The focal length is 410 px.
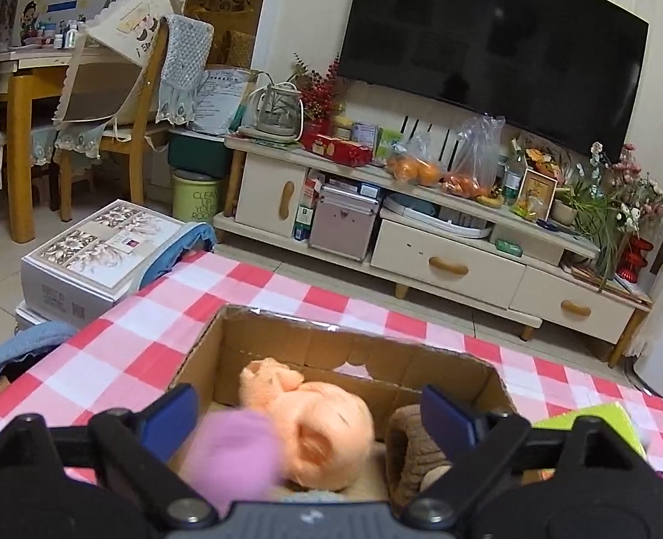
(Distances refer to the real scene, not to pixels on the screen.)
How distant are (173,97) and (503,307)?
136.1 cm

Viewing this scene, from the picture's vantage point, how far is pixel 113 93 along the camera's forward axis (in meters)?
1.244

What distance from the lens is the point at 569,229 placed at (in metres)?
1.297

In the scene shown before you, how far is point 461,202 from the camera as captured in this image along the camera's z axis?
49.35 inches

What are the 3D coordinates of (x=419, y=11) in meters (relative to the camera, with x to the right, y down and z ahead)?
(0.328, -0.935, 1.247)

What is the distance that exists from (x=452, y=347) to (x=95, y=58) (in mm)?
1406

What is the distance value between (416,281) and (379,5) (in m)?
1.018

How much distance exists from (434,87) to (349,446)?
1398mm

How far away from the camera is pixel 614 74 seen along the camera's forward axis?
1.134 meters

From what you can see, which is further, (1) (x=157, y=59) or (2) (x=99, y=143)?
(2) (x=99, y=143)

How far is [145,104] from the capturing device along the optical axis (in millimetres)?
1221

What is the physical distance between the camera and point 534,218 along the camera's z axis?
1.274 m

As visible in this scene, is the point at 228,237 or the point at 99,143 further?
the point at 228,237

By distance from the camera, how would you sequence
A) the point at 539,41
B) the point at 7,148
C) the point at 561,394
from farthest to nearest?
the point at 539,41 > the point at 7,148 > the point at 561,394

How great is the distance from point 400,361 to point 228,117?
146.4 centimetres

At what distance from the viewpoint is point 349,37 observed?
134.1 centimetres

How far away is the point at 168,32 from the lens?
110.2 cm

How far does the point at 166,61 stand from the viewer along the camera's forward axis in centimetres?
115.7

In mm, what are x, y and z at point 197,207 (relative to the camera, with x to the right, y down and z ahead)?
(-510, -243, 1504)

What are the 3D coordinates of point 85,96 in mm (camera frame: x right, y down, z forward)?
(-878, -644, 1197)

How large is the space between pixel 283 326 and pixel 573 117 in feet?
4.840

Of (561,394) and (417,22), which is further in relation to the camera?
(417,22)

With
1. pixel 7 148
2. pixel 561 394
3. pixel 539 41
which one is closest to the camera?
pixel 561 394
